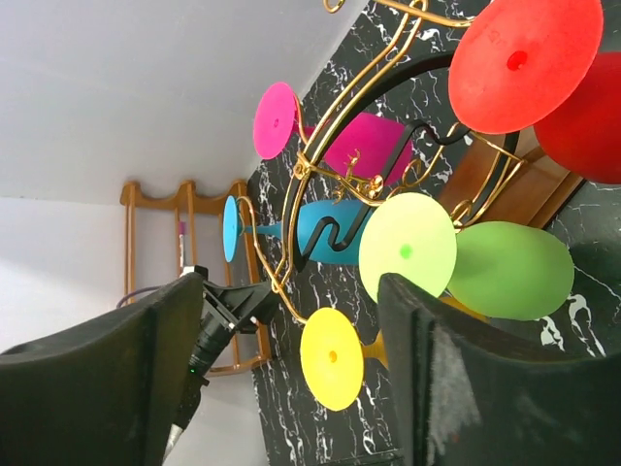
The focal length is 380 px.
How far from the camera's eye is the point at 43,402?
0.06 metres

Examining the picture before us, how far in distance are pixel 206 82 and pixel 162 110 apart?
119 mm

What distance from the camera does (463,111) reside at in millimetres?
209

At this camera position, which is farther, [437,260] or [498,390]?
[437,260]

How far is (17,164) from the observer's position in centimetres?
85.3

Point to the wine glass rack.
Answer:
(359, 182)

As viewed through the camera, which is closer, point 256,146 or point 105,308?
point 256,146

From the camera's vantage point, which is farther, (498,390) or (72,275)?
(72,275)

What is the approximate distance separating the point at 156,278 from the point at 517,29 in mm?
979

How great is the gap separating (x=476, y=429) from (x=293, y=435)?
2.709 feet

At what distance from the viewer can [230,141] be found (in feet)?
3.09

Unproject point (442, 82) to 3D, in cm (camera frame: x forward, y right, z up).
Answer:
(54.3, 18.8, 22.1)

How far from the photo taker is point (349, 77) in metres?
0.71

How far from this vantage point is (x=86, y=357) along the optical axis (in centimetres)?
7.2

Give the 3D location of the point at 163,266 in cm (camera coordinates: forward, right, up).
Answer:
(102.5, -39.8, -8.0)

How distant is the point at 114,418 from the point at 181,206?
105.6 cm

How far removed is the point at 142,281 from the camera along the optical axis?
0.98 m

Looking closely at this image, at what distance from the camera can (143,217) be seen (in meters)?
1.05
